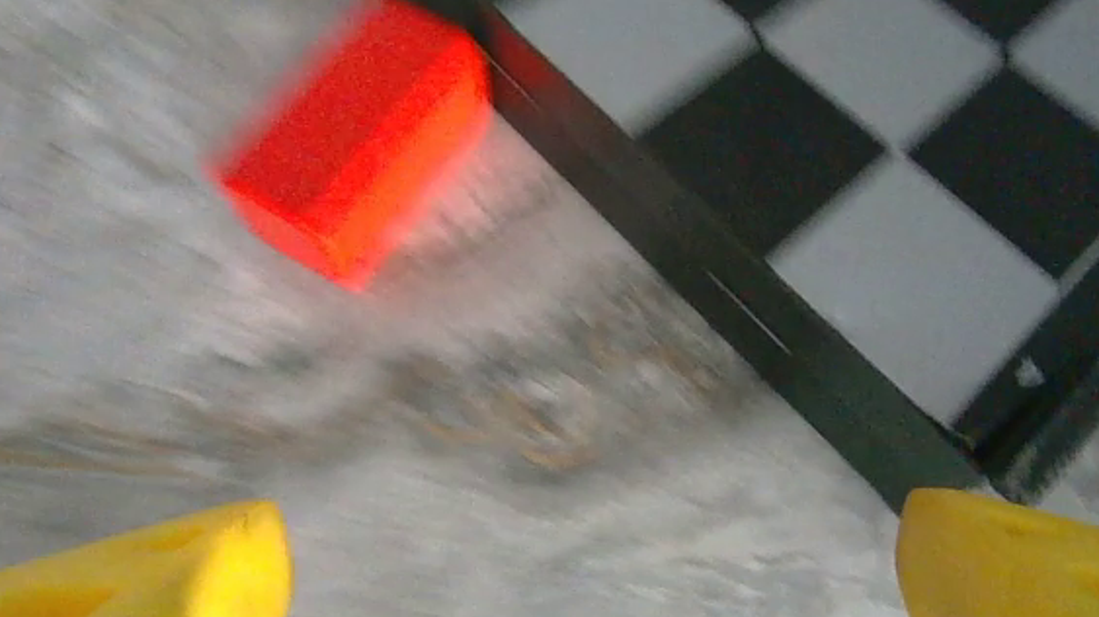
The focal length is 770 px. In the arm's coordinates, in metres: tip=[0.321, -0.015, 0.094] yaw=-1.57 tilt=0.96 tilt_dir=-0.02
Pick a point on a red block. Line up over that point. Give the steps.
Red block: at (334, 174)
Going straight down, the gripper lands at: (585, 590)
Error right in the picture ≈ -0.052 m
Error up in the picture ≈ 0.077 m
Picture right, in the arm's axes = (cos(yaw), sin(yaw)) = (cos(-1.57), sin(-1.57)) = (0.001, -1.000)
Picture up, in the arm's axes = (-sin(yaw), cos(yaw)) = (1.000, 0.001)
Move = error right × picture right + error up × picture up = -0.052 × (0.001, -1.000) + 0.077 × (1.000, 0.001) = (0.077, 0.052) m
Target = tip + move = (0.321, -0.015) + (0.077, 0.052) = (0.398, 0.037) m
Length of the move = √(0.077² + 0.052²) = 0.093 m
Lined up already (within 0.02 m)? 0.093 ≥ 0.02, so no
